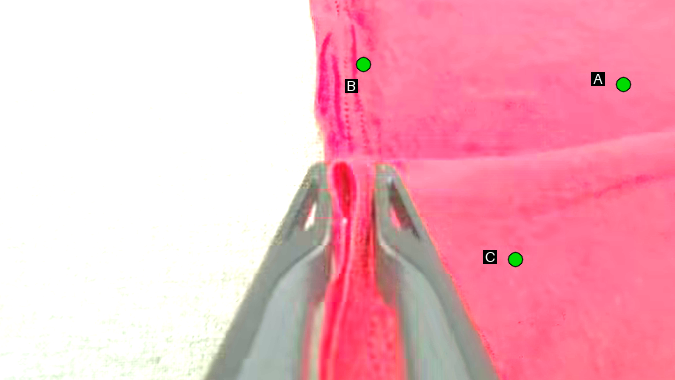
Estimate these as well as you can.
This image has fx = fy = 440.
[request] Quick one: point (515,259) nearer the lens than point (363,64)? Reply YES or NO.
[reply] YES.
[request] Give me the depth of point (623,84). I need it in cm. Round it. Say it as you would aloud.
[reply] Sixteen centimetres.
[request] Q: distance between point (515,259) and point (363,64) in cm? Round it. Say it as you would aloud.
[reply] Eight centimetres.
